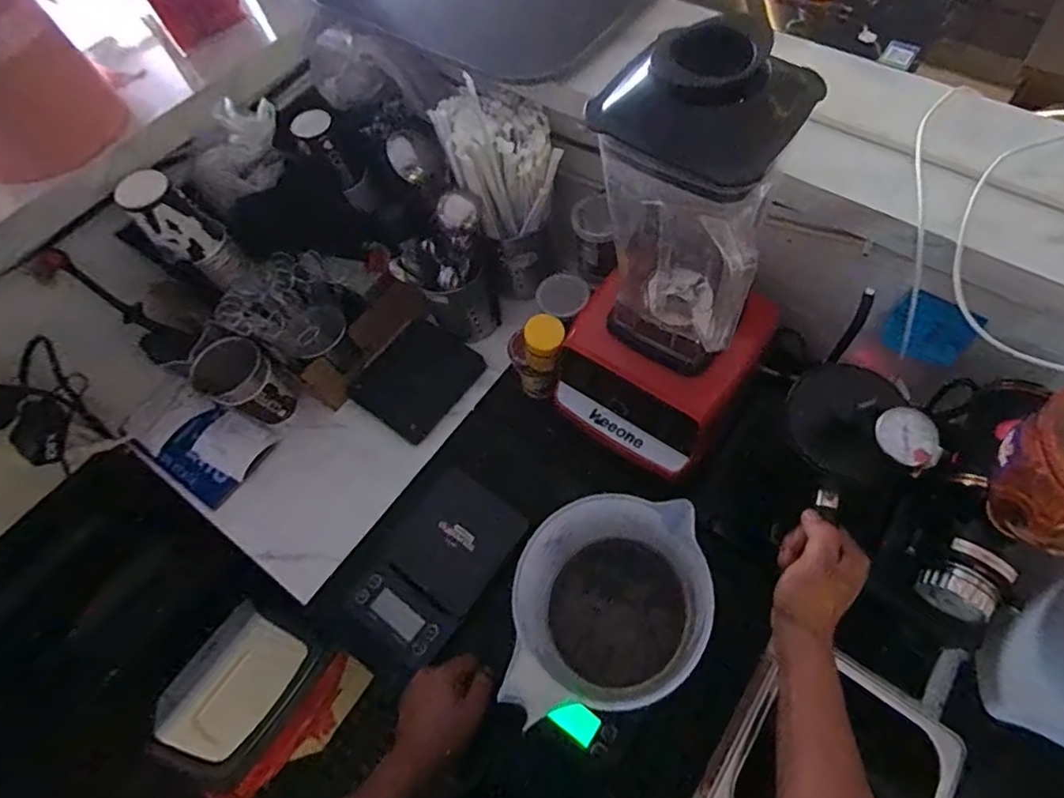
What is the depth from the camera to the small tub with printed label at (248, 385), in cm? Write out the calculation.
Edges: (192, 358), (296, 406)
Real size across the line of sight ≈ 14.3 cm
Size in the image = sqrt((296 - 192)^2 + (406 - 358)^2) = 115 px
Focal length ≈ 570 px
Distance = focal length * real size / size in the image = 570 * 14.3 / 115 = 70.9 cm
